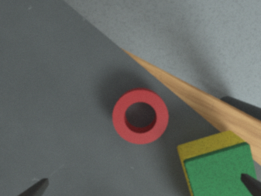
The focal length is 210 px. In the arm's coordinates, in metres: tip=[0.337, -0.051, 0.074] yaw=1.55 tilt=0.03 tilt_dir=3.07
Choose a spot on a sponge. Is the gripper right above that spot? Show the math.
Sponge: at (221, 184)
Going straight down, the gripper lands at: (141, 122)
Gap right in the picture ≈ 0.073 m
Gap up in the picture ≈ -0.052 m
Picture right, in the arm's axes = (cos(yaw), sin(yaw)) = (cos(1.55), sin(1.55)) = (0.021, 1.000)
Picture up, in the arm's axes = (-sin(yaw), cos(yaw)) = (-1.000, 0.021)
Move = gap right × picture right + gap up × picture up = 0.073 × (0.021, 1.000) + (-0.052) × (-1.000, 0.021) = (0.054, 0.072) m
Target = tip + move = (0.337, -0.051) + (0.054, 0.072) = (0.391, 0.021) m
Length of the move = √(0.054² + 0.072²) = 0.090 m
Lined up (within 0.02 m)? 0.090 ≥ 0.02, so no
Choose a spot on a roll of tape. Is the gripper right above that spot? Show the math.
Roll of tape: at (143, 132)
Going straight down, the gripper lands at: (141, 122)
Gap right in the picture ≈ 0.001 m
Gap up in the picture ≈ -0.007 m
Picture right, in the arm's axes = (cos(yaw), sin(yaw)) = (cos(1.55), sin(1.55)) = (0.021, 1.000)
Picture up, in the arm's axes = (-sin(yaw), cos(yaw)) = (-1.000, 0.021)
Move = gap right × picture right + gap up × picture up = 0.001 × (0.021, 1.000) + (-0.007) × (-1.000, 0.021) = (0.007, 0.001) m
Target = tip + move = (0.337, -0.051) + (0.007, 0.001) = (0.344, -0.050) m
Length of the move = √(0.007² + 0.001²) = 0.007 m
Lined up (within 0.02 m)? 0.007 < 0.02, so yes
